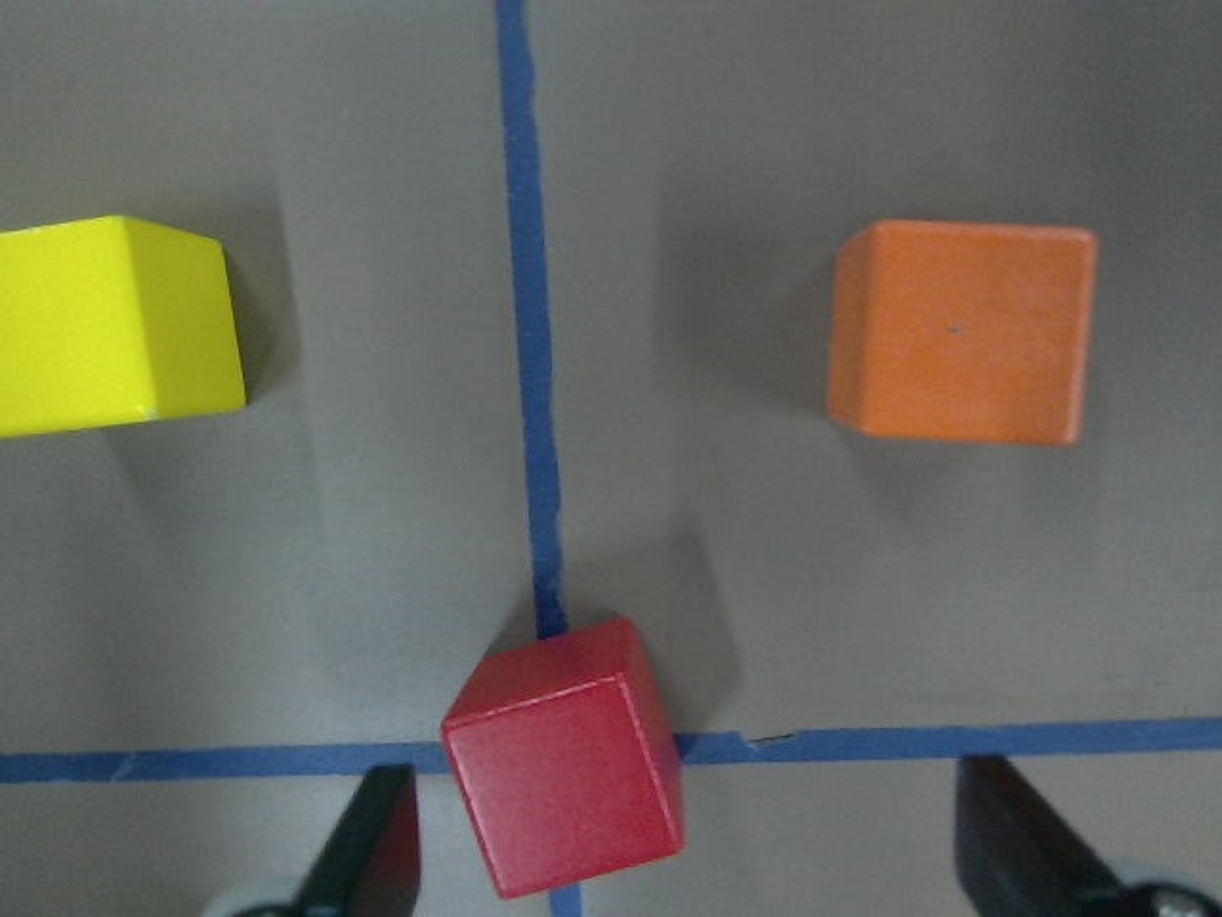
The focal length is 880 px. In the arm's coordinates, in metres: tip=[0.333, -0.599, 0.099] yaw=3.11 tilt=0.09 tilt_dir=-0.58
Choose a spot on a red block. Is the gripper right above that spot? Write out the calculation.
Red block: pixel (558, 740)
Where the gripper would land: (683, 640)
Gap right in the picture ≈ -0.031 m
Gap up in the picture ≈ -0.012 m
Picture right, in the arm's axes = (cos(yaw), sin(yaw)) = (cos(3.11), sin(3.11)) = (-1.000, 0.032)
Picture up, in the arm's axes = (-sin(yaw), cos(yaw)) = (-0.032, -1.000)
Move = gap right × picture right + gap up × picture up = -0.031 × (-1.000, 0.032) + (-0.012) × (-0.032, -1.000) = (0.031, 0.011) m
New position = tip + move = (0.333, -0.599) + (0.031, 0.011) = (0.364, -0.588) m
Distance to move = √(0.031² + 0.011²) = 0.033 m
Lined up (within 0.02 m)? 0.033 ≥ 0.02, so no
